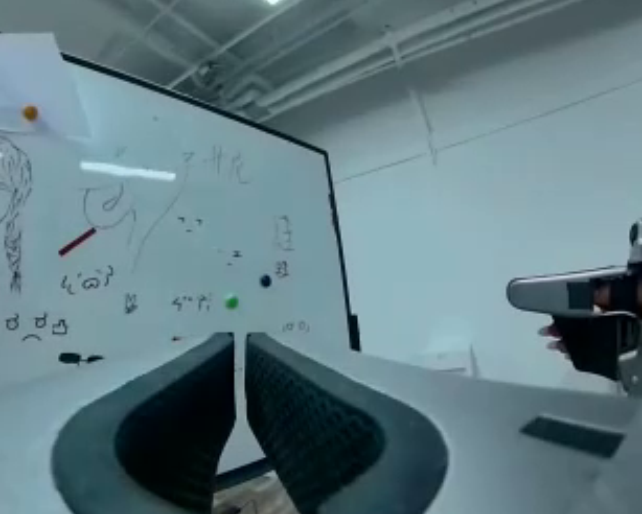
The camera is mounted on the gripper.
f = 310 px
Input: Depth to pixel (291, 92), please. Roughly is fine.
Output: 8ft
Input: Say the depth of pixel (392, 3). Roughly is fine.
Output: 7ft
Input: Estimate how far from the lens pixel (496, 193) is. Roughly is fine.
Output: 7ft
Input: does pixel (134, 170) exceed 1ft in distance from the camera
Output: yes
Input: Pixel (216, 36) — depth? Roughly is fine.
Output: 7ft
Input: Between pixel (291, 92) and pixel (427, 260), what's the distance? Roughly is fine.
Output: 5ft
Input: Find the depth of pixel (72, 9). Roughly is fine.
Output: 5ft
